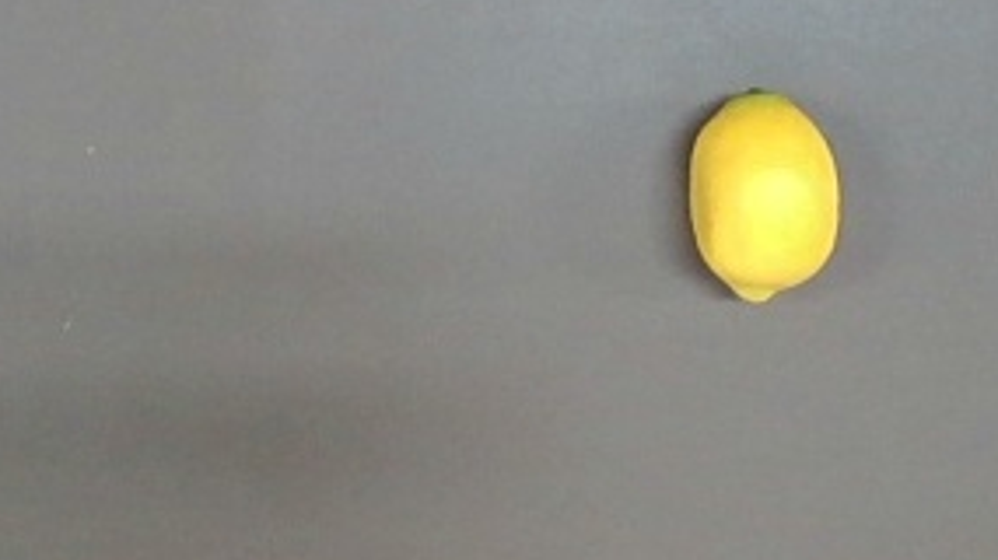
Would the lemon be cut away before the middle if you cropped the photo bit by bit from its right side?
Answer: yes
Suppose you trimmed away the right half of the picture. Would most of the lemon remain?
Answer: no
